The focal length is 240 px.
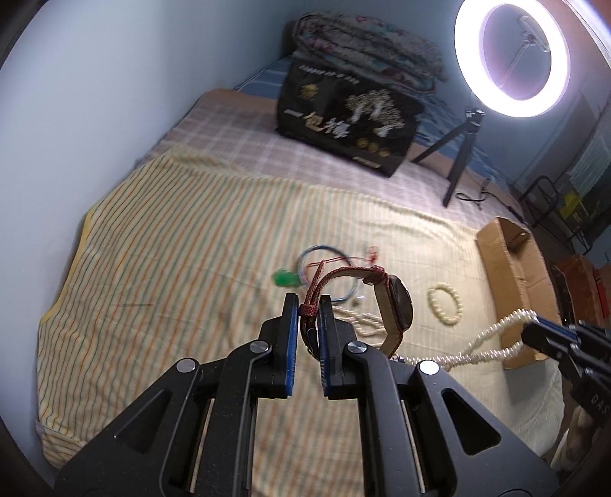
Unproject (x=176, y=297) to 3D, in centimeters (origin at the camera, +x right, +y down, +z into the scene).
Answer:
(-12.8, 5.5, 20.4)

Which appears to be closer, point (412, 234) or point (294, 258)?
point (294, 258)

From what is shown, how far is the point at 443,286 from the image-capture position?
283mm

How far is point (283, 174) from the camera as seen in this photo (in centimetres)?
33.2

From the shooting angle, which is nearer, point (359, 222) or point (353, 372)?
point (353, 372)

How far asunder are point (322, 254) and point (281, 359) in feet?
0.656

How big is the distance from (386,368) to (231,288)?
7.35 inches

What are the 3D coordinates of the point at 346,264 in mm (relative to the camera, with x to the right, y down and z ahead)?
(47, 27, 271)

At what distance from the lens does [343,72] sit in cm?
30.1

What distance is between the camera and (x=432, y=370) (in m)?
0.061

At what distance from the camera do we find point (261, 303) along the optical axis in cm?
22.3

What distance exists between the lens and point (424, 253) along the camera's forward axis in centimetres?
30.9

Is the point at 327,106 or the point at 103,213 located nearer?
the point at 103,213

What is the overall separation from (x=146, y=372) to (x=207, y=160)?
11.11 inches

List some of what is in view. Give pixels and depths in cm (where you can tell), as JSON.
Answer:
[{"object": "striped bedsheet", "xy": [172, 306], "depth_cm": 19.8}, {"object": "ring light", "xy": [512, 57]}, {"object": "wristwatch", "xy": [399, 302], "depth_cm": 11.1}]

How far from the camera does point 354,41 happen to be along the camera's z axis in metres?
0.733

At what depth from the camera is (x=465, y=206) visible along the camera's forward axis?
42.0 cm

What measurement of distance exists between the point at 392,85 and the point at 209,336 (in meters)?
1.189
